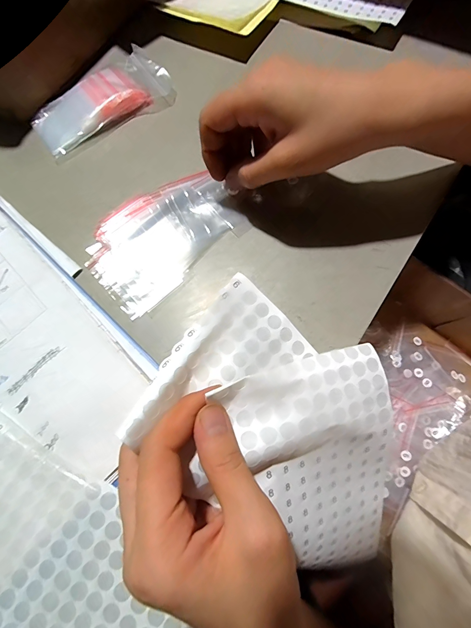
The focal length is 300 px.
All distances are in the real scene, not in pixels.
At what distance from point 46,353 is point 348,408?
22.2cm

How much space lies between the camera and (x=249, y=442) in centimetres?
17.7

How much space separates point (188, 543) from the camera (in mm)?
132

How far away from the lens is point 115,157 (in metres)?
0.30

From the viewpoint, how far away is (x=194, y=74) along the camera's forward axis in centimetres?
33.3

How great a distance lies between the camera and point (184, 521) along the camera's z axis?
0.14m

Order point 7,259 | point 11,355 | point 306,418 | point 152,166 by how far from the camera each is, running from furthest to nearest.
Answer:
1. point 152,166
2. point 7,259
3. point 11,355
4. point 306,418

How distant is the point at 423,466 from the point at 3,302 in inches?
15.87

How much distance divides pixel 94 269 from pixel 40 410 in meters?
0.12

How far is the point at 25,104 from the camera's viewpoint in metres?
0.31

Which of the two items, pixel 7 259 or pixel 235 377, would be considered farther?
pixel 7 259

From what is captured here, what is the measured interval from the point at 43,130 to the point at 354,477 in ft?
1.41

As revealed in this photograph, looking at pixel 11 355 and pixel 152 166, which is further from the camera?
pixel 152 166

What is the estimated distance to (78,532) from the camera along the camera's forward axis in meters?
0.19

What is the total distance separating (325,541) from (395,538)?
0.278 feet

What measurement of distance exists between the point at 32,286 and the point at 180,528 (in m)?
0.22

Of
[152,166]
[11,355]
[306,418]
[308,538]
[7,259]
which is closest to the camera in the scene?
[306,418]

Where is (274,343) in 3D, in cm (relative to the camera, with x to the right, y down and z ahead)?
(2.6, 2.1, 20.7)

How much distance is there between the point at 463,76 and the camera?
0.18 metres

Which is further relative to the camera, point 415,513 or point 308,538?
point 415,513

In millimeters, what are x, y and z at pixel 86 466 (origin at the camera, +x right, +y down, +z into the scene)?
(-100, 103, 202)

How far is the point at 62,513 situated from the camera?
19.0cm

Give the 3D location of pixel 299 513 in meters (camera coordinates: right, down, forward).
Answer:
(0.043, 0.134, 0.202)
